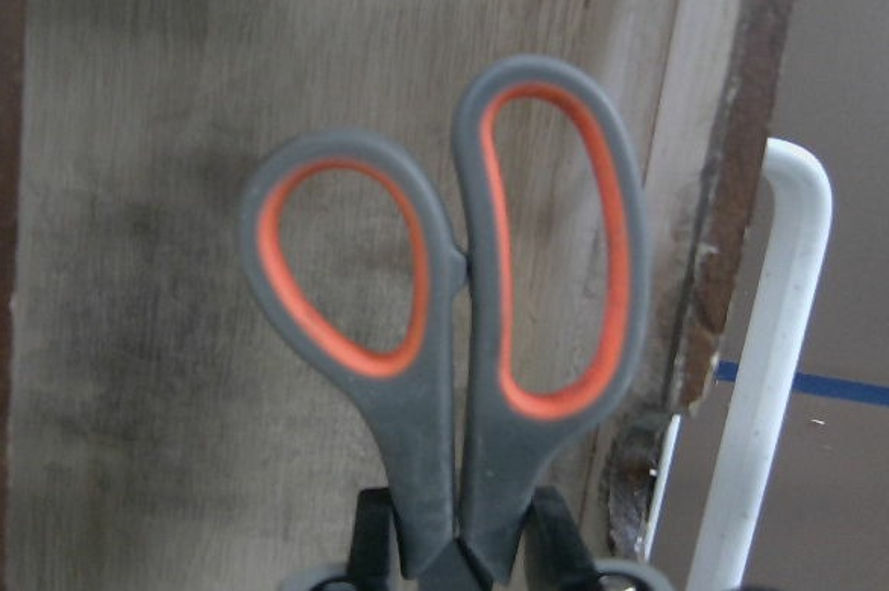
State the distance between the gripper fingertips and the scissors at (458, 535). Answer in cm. 1.5
